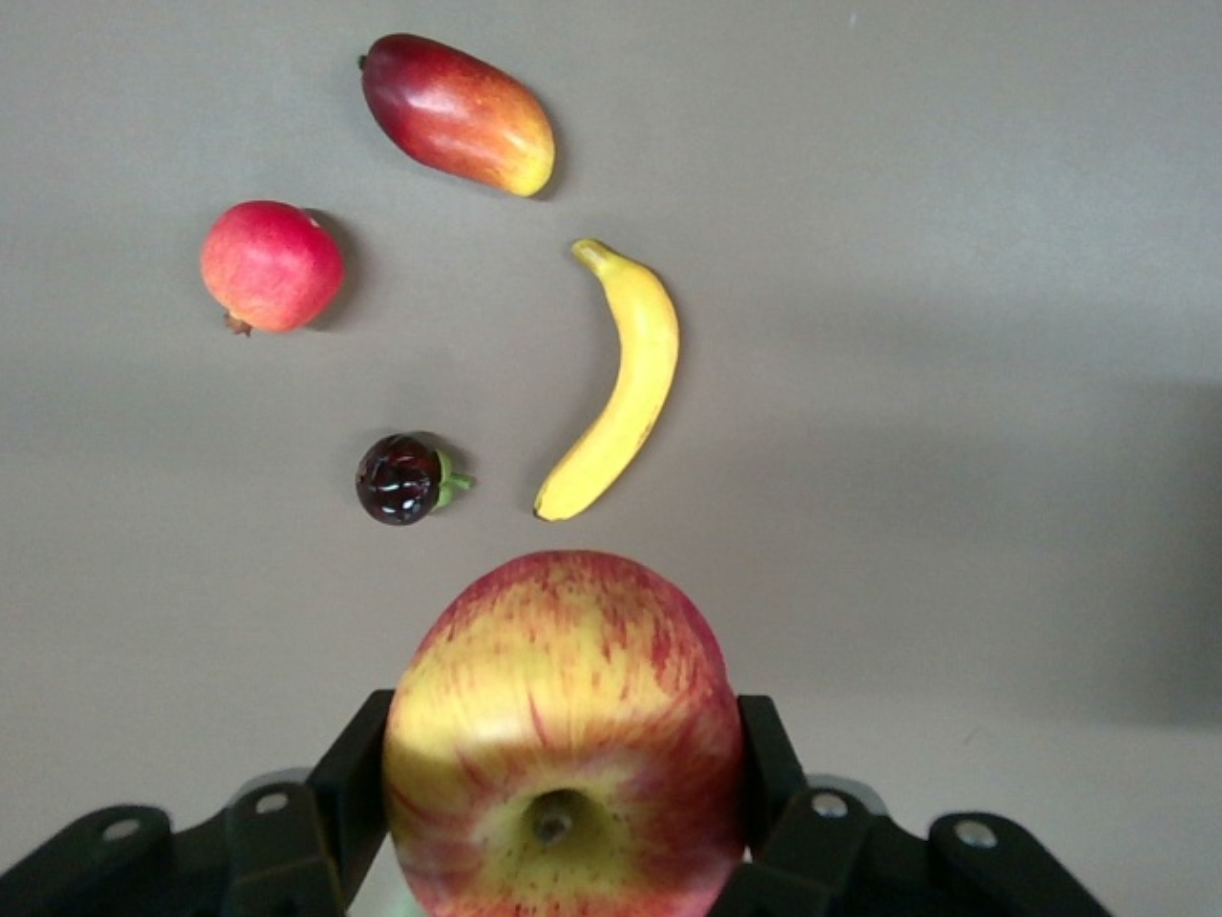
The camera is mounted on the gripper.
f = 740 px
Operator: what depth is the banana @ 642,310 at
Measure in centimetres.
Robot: Approximately 46.5 centimetres
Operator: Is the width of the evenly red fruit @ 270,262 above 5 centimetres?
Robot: Yes
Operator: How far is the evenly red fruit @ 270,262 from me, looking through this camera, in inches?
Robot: Approximately 17.1 inches
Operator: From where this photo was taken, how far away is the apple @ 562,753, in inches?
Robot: Approximately 4.9 inches
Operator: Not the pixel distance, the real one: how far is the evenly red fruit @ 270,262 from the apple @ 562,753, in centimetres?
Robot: Approximately 40.4 centimetres
